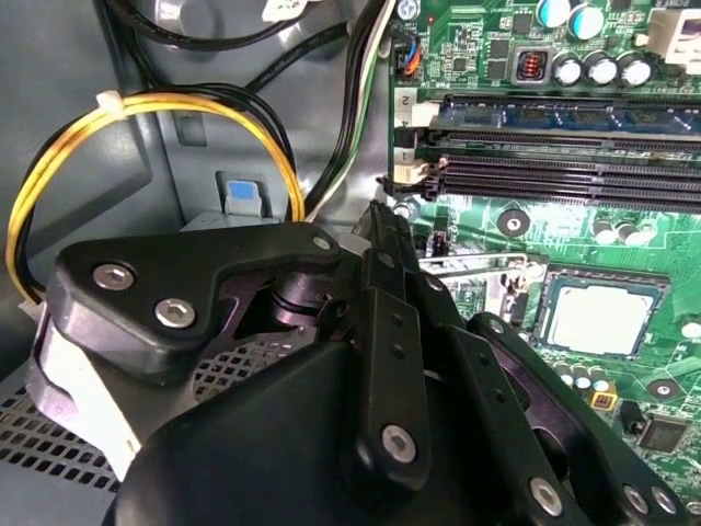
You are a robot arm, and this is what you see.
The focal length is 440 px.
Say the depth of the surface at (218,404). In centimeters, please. Close to 6.5 centimeters.
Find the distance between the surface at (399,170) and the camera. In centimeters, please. About 14.9 centimeters.
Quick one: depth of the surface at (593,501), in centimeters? Somewhere near 8.2 centimeters.
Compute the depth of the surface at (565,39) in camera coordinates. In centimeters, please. That's 12.8 centimeters.
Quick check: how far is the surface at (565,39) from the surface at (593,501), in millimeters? 122 millimeters or so.
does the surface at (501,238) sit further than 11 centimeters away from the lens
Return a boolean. true
